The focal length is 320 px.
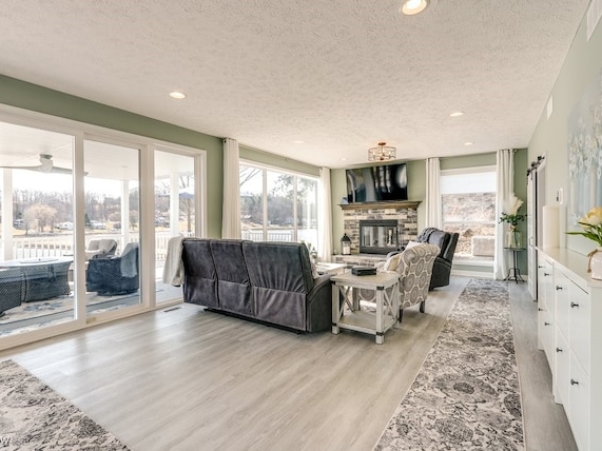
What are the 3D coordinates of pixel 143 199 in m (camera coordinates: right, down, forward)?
(-2.09, -0.34, 4.23)

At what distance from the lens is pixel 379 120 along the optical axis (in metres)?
4.51

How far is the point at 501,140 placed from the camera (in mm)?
5746

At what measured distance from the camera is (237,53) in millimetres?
2669

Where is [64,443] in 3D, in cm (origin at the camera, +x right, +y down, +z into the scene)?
(-129, 119, 172)

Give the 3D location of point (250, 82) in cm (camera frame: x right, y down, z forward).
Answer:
(-51, -143, 324)

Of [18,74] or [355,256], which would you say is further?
[355,256]

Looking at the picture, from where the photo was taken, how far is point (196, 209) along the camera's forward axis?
16.5 feet

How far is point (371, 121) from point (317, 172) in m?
3.83

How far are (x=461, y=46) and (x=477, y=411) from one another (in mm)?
2647

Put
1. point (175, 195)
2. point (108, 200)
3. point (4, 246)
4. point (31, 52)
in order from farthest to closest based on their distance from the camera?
point (175, 195) → point (108, 200) → point (4, 246) → point (31, 52)

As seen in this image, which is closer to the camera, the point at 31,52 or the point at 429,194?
the point at 31,52

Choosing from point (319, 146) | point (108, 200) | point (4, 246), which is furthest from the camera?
point (319, 146)

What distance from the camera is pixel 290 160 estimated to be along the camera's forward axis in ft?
23.9

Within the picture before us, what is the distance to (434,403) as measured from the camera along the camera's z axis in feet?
7.08

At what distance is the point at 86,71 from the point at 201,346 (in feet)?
9.12

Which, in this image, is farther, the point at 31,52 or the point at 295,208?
the point at 295,208

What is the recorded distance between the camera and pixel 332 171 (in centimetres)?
873

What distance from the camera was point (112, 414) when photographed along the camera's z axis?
6.51 feet

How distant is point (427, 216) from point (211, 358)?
581 cm

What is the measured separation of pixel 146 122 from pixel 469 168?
619 cm

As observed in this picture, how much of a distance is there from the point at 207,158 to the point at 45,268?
2647mm

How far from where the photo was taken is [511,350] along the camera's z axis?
302 cm
